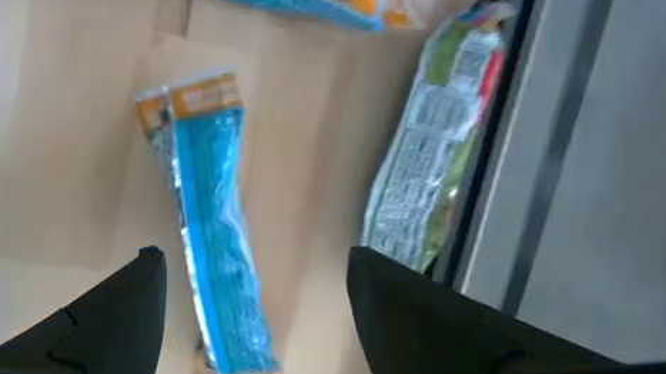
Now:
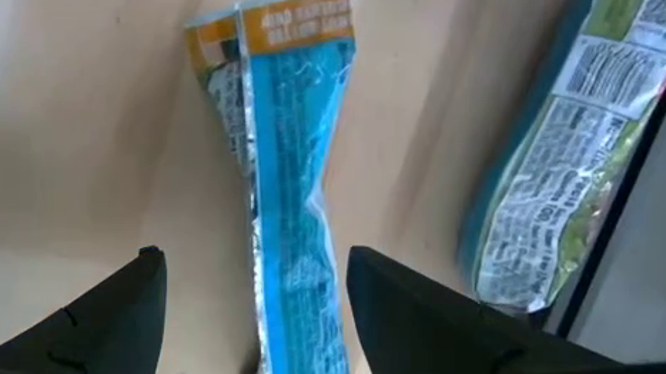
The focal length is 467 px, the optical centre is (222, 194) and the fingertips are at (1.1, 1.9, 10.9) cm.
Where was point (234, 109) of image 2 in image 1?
[168, 157]
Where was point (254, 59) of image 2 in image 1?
[179, 122]
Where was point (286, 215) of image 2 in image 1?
[205, 226]
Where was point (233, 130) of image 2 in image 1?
[167, 171]
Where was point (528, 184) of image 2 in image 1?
[395, 194]
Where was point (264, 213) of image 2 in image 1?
[190, 225]
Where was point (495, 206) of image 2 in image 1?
[374, 211]
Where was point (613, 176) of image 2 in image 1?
[458, 183]
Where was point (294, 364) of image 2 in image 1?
[224, 332]
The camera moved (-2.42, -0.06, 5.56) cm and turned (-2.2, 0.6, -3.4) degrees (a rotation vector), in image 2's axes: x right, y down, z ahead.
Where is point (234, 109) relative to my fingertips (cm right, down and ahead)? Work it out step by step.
Match in image 1: (168, 157)
Lens distortion: small
With the camera's turn undone = (168, 157) rotated by (2.2, -0.6, 3.4) degrees = (166, 136)
Parallax in x = 166 − 234 = -68 px
Pixels from centre = 166 − 222 = -56 px
Depth = (focal length × move right − pixels from centre × move ahead) / parallax = (467 × (-2.42) − (-56) × 5.56) / (-68) = (-1130.14 − (-311.36)) / (-68) = -818.78 / (-68) = 12.0 cm
Right of the camera = (x − centre x) × depth / focal length = (234 − 222) × 12.0 / 467 = 0.3 cm
Down from the camera = (y − centre y) × depth / focal length = (109 − 194) × 12.0 / 467 = -2.2 cm
From the fingertips = (right, down, depth) − fingertips = (0.3, -2.2, 12.0) − (1.1, 1.9, 10.9) = (-0.8, -4.1, 1.1) cm
Would the fingertips close on that exact spot? no
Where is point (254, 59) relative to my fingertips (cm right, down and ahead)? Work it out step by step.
Match in image 1: (179, 122)
Lens distortion: small
With the camera's turn undone = (179, 122) rotated by (2.2, -0.6, 3.4) degrees = (179, 101)
Parallax in x = 179 − 254 = -75 px
Pixels from centre = 179 − 222 = -43 px
Depth = (focal length × move right − pixels from centre × move ahead) / parallax = (467 × (-2.42) − (-43) × 5.56) / (-75) = (-1130.14 − (-239.08)) / (-75) = -891.06 / (-75) = 11.9 cm
Right of the camera = (x − centre x) × depth / focal length = (254 − 222) × 11.9 / 467 = 0.8 cm
Down from the camera = (y − centre y) × depth / focal length = (59 − 194) × 11.9 / 467 = -3.4 cm
From the fingertips = (right, down, depth) − fingertips = (0.8, -3.4, 11.9) − (1.1, 1.9, 10.9) = (-0.3, -5.3, 1.0) cm
Would the fingertips close on that exact spot? no
